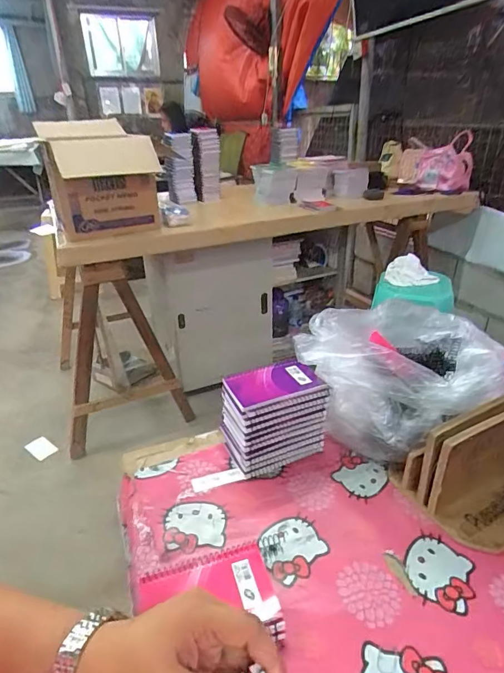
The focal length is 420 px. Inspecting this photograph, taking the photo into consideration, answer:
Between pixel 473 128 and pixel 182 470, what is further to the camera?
pixel 473 128

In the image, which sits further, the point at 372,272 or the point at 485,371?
the point at 372,272

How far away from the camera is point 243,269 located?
1813 mm

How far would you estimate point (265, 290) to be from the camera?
191.3 cm

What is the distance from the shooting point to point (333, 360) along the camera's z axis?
548mm

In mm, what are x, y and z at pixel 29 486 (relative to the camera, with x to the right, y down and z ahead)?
(-799, 539, 1508)

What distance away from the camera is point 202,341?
2004mm

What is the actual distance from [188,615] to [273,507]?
0.299 meters

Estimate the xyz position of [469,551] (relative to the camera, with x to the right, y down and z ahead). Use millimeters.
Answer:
(254, 251, 490)

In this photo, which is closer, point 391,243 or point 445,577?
point 445,577

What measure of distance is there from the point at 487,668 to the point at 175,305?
1.740m

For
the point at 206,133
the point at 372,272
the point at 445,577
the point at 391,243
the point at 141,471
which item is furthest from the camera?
the point at 372,272

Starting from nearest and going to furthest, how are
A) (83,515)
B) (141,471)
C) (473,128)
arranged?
(141,471)
(83,515)
(473,128)

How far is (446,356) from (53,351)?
211.3 centimetres

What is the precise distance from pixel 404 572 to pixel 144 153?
4.062 feet

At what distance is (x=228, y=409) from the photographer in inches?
23.29

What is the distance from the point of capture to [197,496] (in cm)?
57.4

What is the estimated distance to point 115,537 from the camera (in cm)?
129.8

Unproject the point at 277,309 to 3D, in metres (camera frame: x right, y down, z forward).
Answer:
(0.130, -0.138, 2.152)

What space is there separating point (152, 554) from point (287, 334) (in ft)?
5.608

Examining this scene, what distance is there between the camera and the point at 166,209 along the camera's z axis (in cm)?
148.3

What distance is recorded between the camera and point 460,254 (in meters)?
2.012

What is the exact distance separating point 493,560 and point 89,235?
4.202ft
